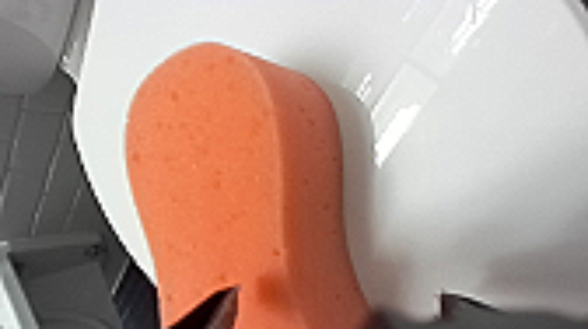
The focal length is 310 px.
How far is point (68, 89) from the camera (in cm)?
64.9
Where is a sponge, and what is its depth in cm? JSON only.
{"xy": [236, 183], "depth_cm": 14.0}
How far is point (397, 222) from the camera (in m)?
0.16
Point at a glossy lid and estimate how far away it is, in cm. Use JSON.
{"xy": [491, 166], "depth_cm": 13.2}
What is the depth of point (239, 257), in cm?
14.1
